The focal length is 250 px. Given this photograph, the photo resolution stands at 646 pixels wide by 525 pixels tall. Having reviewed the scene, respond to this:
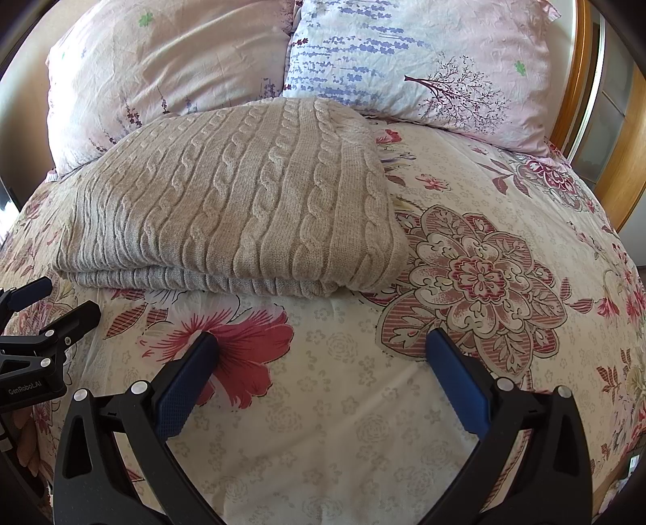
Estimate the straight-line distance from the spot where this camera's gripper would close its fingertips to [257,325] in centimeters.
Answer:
3.6

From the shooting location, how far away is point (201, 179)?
12.3 centimetres

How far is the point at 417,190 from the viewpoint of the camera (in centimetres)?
17.9

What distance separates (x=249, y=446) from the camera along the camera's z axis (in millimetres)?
75

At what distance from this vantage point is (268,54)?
0.234 meters

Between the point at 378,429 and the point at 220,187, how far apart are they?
0.137 m

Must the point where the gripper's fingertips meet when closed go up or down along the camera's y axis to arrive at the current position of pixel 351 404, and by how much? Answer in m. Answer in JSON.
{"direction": "down", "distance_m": 0.021}

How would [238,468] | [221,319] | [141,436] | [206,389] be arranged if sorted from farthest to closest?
[221,319]
[206,389]
[238,468]
[141,436]

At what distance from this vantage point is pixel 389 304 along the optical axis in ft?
0.397

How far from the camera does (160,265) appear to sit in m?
0.111

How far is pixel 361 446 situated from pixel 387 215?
103 millimetres

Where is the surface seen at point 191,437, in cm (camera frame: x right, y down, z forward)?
(-5.6, 7.5, 7.6)

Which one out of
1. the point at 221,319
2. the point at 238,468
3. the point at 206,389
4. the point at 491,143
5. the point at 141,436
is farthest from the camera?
the point at 491,143

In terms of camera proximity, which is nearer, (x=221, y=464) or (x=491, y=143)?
(x=221, y=464)

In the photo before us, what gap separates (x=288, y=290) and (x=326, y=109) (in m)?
0.159

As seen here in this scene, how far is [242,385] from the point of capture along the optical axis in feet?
0.311

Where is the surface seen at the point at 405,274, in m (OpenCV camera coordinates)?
(0.046, 0.007, 0.132)

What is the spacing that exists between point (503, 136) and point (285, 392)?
361 millimetres

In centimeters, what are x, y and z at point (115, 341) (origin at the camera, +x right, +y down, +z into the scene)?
(-12.0, 4.6, 10.1)

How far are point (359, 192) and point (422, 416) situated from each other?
4.26 inches

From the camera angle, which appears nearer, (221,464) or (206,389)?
(221,464)

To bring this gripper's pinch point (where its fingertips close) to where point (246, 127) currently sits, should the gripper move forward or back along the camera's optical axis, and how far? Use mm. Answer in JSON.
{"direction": "forward", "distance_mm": 22}

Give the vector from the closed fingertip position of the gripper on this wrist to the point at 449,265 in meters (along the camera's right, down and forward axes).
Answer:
(0.074, -0.035, 0.006)

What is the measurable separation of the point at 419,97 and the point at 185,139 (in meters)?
0.249

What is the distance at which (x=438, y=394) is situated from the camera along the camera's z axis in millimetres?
89

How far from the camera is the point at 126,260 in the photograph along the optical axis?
10.5 cm
